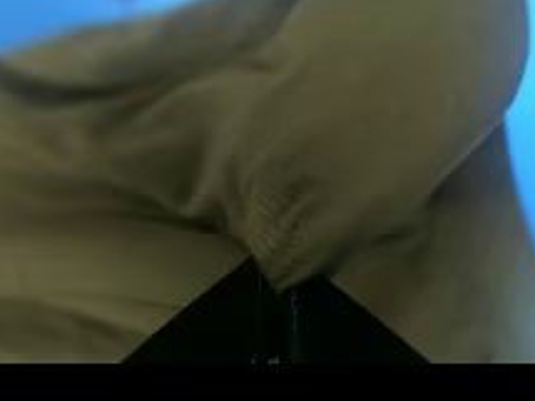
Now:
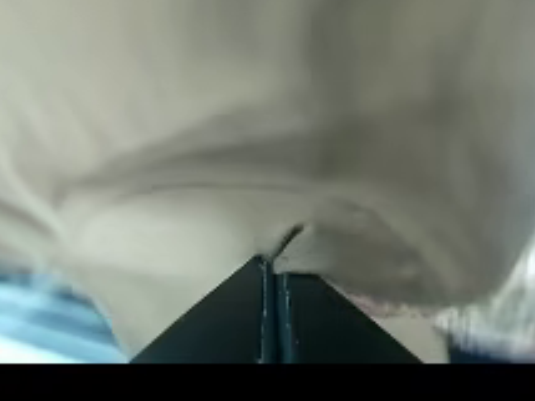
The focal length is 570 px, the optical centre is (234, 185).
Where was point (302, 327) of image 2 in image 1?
on the gripper
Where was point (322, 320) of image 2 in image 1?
on the gripper
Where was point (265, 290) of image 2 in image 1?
on the gripper
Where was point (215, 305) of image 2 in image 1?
on the gripper
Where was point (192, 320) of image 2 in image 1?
on the gripper
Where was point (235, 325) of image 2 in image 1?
on the gripper
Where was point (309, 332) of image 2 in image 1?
on the gripper
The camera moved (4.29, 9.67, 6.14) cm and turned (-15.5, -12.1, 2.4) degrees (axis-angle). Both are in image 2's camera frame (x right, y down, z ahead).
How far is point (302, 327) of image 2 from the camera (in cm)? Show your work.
In image 1: it moves with the camera, so can't triangulate
Depth by eye ≈ 11.9 cm
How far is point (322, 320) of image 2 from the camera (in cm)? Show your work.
In image 1: it moves with the camera, so can't triangulate
Depth by eye ≈ 11.9 cm
